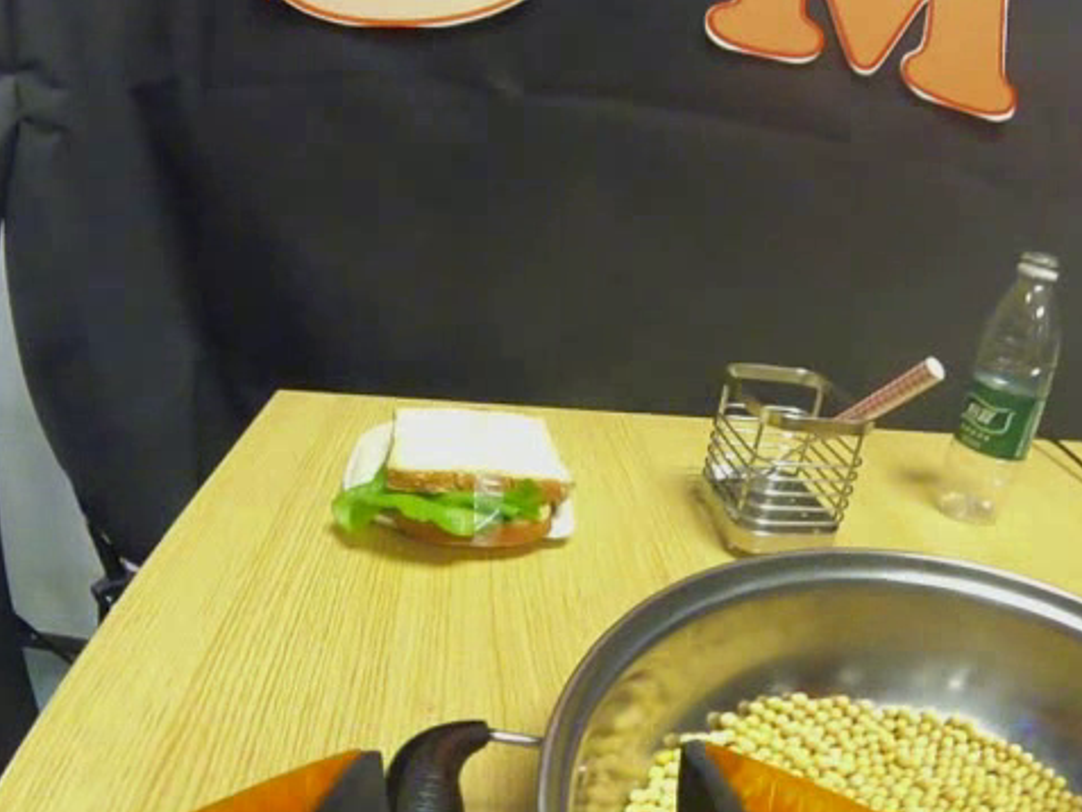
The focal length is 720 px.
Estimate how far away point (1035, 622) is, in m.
0.250
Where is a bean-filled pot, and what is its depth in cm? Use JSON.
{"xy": [892, 627], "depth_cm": 27.2}
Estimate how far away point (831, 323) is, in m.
0.709
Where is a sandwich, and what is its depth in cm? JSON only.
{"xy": [468, 486], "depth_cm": 39.3}
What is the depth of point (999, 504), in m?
0.471
